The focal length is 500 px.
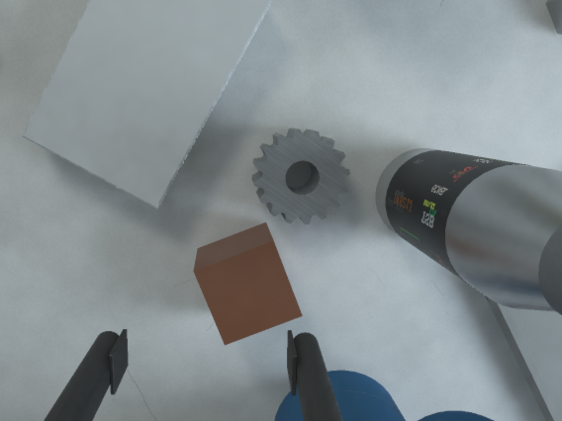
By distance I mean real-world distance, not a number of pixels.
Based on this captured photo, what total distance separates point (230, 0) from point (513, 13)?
0.422 feet

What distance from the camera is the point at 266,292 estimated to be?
0.205m

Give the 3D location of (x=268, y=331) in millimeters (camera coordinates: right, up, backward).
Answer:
(-6, -60, -246)

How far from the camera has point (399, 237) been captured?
0.800 ft

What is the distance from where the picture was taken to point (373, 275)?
9.69 inches

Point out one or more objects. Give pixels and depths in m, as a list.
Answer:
- cube [245, 284]: 0.203 m
- bottle [530, 239]: 0.135 m
- box [145, 72]: 0.195 m
- gear [317, 184]: 0.215 m

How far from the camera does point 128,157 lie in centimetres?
20.0

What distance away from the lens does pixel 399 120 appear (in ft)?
0.764

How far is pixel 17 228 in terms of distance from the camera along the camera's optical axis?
0.727ft

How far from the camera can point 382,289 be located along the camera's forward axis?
0.248 m

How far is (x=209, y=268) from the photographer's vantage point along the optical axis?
0.656 ft

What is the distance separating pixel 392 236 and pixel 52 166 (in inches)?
6.36

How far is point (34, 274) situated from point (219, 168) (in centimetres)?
10.0

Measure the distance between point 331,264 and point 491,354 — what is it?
0.096m

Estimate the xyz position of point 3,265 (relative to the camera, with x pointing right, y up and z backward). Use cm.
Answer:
(-13.0, -2.6, -22.4)
